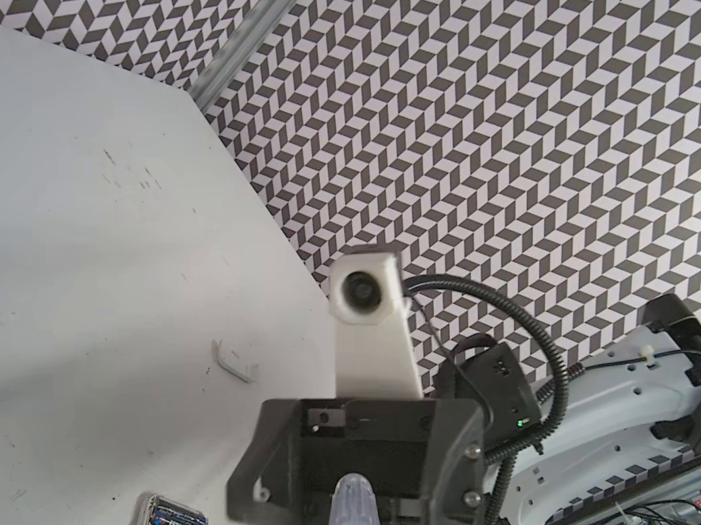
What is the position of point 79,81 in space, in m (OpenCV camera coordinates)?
(-0.337, -0.204, 0.599)

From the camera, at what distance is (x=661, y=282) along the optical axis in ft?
2.36

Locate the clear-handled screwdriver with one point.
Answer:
[354, 521]

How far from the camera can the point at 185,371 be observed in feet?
1.41

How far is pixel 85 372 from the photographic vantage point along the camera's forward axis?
34.2cm

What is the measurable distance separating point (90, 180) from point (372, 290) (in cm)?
39.3

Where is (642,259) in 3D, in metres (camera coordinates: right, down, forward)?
(0.446, 0.000, 0.721)

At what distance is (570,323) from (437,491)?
65.5cm

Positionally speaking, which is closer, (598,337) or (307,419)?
(307,419)

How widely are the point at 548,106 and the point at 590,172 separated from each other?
0.362ft

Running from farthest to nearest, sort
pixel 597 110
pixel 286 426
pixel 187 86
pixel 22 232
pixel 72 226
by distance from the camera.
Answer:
pixel 187 86 → pixel 597 110 → pixel 72 226 → pixel 22 232 → pixel 286 426

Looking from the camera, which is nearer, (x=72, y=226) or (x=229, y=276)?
(x=72, y=226)

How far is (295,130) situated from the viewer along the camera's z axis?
839 millimetres

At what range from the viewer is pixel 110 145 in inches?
22.26

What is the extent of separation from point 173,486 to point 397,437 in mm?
224

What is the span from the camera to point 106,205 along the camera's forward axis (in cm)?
49.0

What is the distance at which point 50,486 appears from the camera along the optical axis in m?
0.27

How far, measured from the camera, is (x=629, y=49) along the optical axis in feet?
2.28
